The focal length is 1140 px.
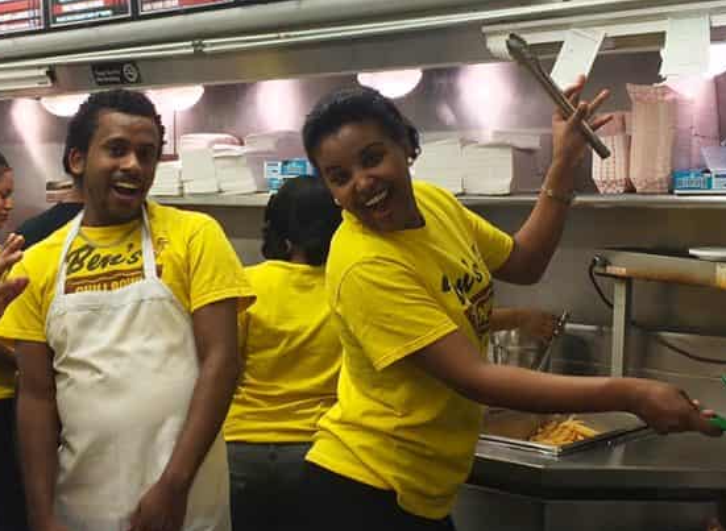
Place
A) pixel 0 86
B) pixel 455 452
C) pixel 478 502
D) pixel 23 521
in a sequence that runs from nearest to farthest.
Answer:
1. pixel 455 452
2. pixel 478 502
3. pixel 23 521
4. pixel 0 86

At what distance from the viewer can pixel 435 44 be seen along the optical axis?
3376 mm

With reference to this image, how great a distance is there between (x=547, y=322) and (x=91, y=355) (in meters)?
1.65

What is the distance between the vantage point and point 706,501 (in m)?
2.92

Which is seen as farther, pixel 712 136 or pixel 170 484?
pixel 712 136

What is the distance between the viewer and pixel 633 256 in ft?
10.6

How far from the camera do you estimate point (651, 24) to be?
294cm

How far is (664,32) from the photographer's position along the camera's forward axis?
2945mm

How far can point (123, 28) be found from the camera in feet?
13.1

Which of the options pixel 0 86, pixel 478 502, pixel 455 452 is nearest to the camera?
pixel 455 452

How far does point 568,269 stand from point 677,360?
1.47ft

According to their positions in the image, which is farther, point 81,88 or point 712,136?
point 81,88

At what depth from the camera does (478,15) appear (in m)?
3.19

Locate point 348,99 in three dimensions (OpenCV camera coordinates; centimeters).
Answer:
(-3, -32, 223)

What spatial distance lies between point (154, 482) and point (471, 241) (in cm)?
82

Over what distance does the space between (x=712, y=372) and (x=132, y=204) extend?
1.86 meters

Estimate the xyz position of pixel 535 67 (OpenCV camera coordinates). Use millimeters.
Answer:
(362, -416, 2436)

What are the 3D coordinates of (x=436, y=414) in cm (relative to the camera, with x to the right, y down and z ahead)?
(14, 28, 219)

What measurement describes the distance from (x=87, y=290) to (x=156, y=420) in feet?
1.00

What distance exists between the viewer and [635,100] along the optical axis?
10.5 ft

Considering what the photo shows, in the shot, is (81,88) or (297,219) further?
(81,88)

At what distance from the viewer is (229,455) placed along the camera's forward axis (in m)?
3.10

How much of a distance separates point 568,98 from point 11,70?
8.52 feet
